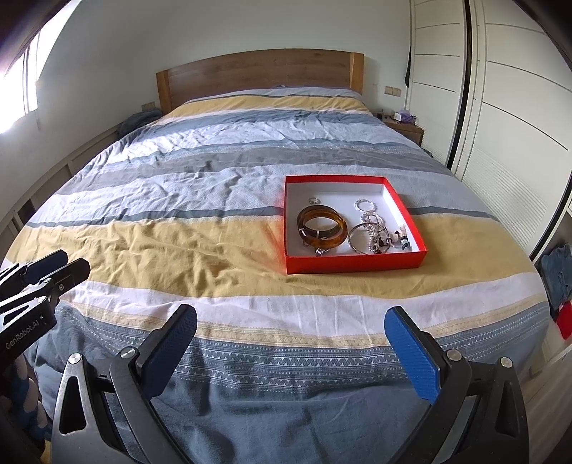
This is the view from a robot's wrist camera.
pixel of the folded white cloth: not in view
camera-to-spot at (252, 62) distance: 136 cm
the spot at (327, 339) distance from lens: 21 cm
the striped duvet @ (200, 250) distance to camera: 32 cm
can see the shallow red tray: yes
